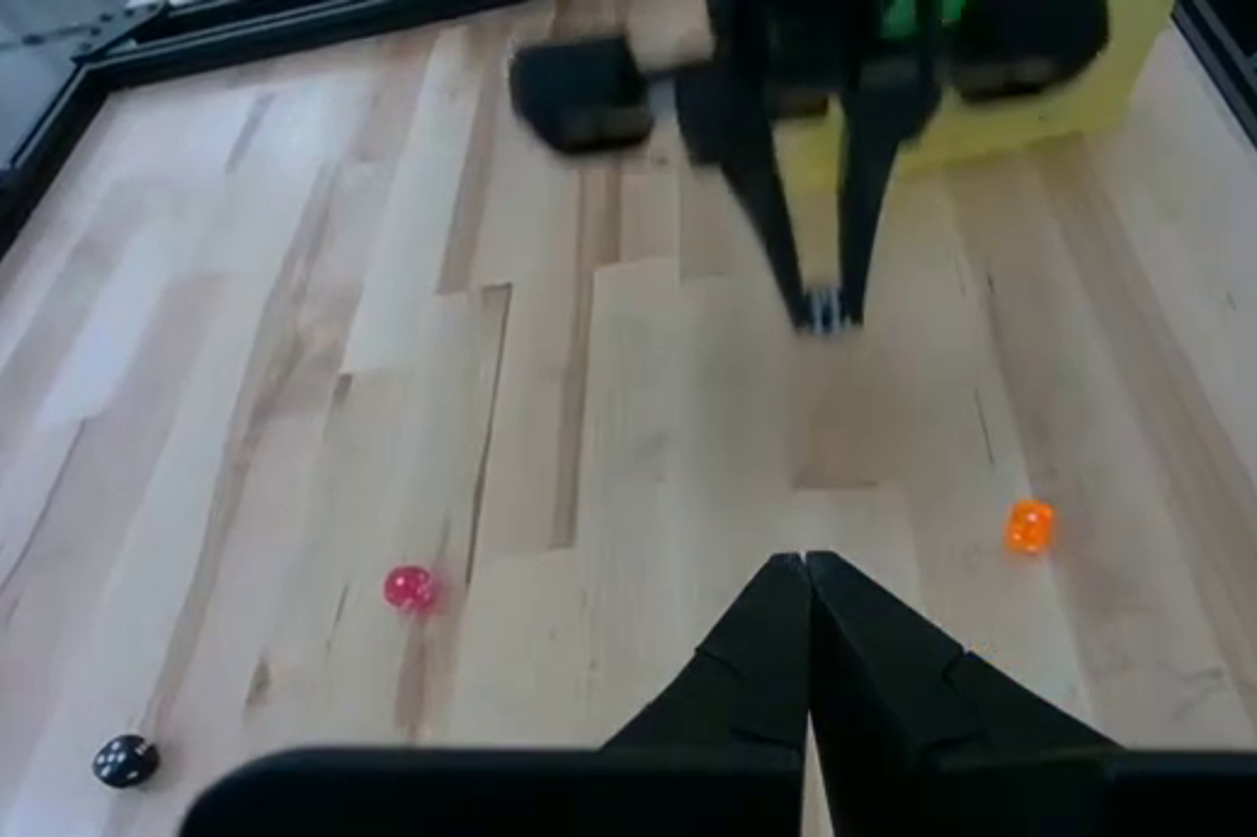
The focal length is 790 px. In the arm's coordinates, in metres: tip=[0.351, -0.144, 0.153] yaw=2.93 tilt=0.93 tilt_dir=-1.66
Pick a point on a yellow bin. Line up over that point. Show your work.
Yellow bin: at (979, 132)
Going straight down, the gripper lands at: (854, 788)
Gap right in the image ≈ 0.083 m
Gap up in the image ≈ 0.288 m
Image right, in the arm's axes = (cos(yaw), sin(yaw)) = (cos(2.93), sin(2.93)) = (-0.978, 0.210)
Image up, in the arm's axes = (-sin(yaw), cos(yaw)) = (-0.210, -0.978)
Move = gap right × image right + gap up × image up = 0.083 × (-0.978, 0.210) + 0.288 × (-0.210, -0.978) = (-0.142, -0.264) m
Target = tip + move = (0.351, -0.144) + (-0.142, -0.264) = (0.209, -0.408) m
Distance to move = √((-0.142)² + (-0.264)²) = 0.300 m
Lined up to begin with (within 0.02 m)? 0.300 ≥ 0.02, so no
